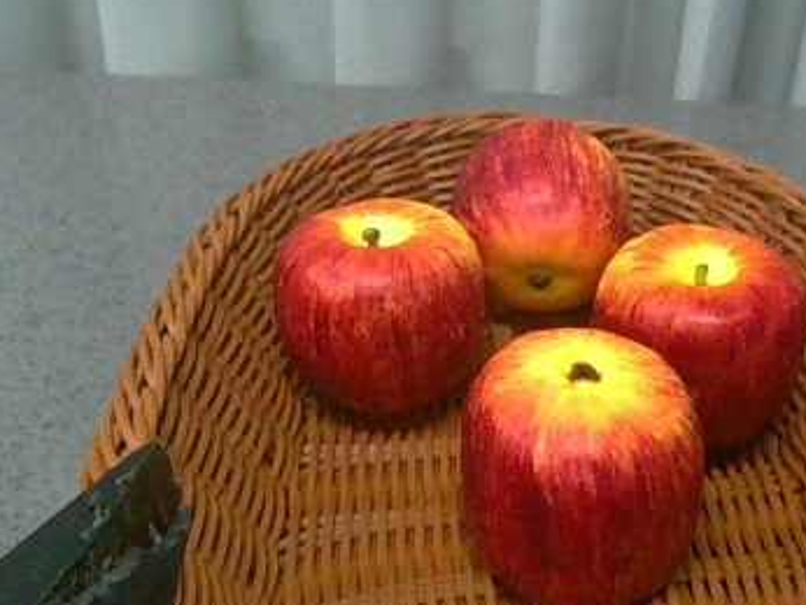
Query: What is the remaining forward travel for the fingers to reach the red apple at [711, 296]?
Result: Something like 16.1 cm.
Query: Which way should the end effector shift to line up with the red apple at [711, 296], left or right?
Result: For the red apple at [711, 296], it's right.
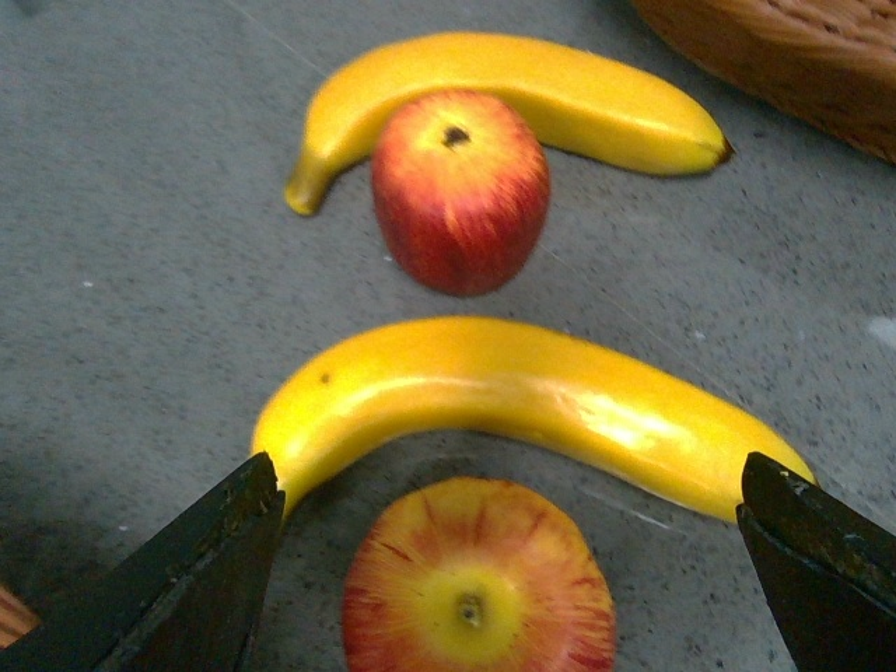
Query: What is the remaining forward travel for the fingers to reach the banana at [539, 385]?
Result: Something like 7.1 cm.
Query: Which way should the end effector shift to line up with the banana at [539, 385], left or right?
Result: For the banana at [539, 385], it's right.
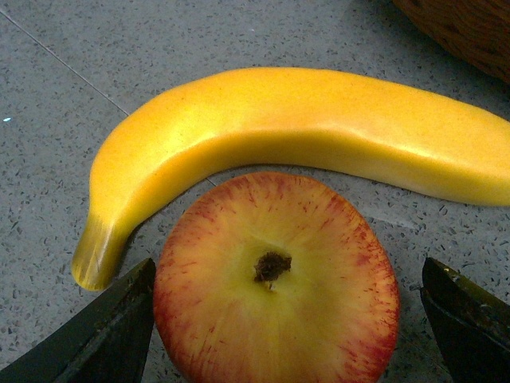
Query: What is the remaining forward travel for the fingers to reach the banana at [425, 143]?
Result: Something like 3.3 cm.
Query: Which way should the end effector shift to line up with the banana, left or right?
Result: For the banana, it's right.
